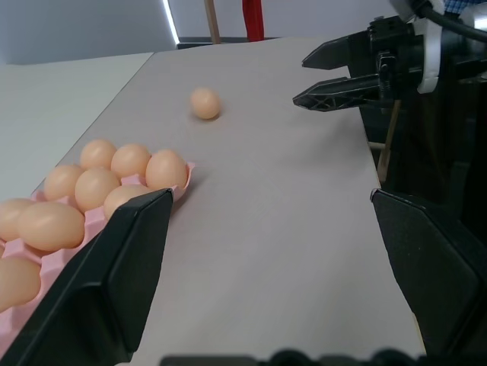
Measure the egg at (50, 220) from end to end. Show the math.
True size ≈ 4.0 cm
Edge pixels: (50, 202), (50, 251)
Size in the image = 251 - 202 = 49 px
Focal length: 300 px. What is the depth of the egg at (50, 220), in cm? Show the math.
Depth = focal length × true size / size in the image = 300 × 4.0 / 49 = 24.5 cm
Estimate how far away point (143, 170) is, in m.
0.294
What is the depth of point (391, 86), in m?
0.242
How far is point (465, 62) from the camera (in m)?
0.224
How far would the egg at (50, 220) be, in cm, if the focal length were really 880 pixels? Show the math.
Depth = focal length × true size / size in the image = 880 × 4.0 / 49 = 71.8 cm
